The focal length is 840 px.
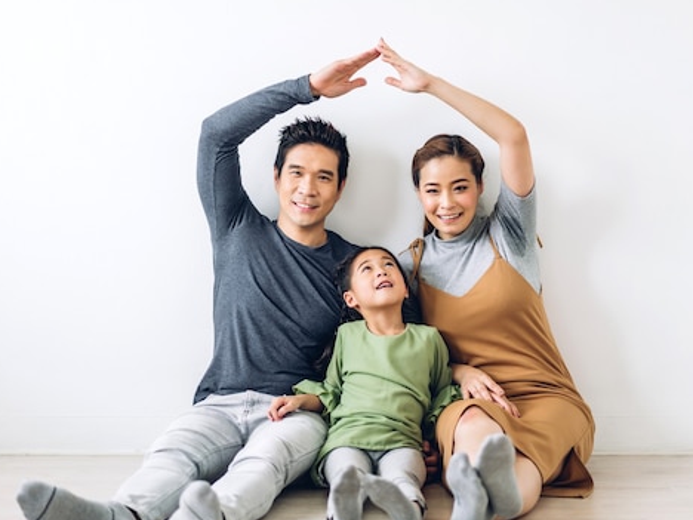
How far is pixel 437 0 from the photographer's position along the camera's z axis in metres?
2.06

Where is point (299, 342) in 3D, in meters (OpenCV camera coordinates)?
(-0.11, 0.20, 1.99)

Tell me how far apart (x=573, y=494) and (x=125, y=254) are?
1.22m

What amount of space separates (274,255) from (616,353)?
2.92 ft

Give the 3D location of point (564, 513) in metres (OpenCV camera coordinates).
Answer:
(0.43, 0.50, 1.64)

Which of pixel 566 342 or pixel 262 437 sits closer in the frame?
pixel 262 437

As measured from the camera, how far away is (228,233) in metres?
2.03

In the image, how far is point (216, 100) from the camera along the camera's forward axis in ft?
6.89

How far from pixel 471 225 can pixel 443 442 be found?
552 millimetres

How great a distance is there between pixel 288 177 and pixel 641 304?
94cm

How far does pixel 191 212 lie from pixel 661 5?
4.20 ft

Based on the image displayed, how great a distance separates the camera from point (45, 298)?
2.15 meters

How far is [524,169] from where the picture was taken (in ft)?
6.14

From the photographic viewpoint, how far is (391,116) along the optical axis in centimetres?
209

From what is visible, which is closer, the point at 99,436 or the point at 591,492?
the point at 591,492

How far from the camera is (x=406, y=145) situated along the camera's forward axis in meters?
2.10

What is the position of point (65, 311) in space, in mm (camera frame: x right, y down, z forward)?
(-713, 132, 2149)

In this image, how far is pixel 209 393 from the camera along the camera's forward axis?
1.98m

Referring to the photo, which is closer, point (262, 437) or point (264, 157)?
point (262, 437)

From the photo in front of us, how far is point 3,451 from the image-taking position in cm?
215

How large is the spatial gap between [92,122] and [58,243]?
32 cm
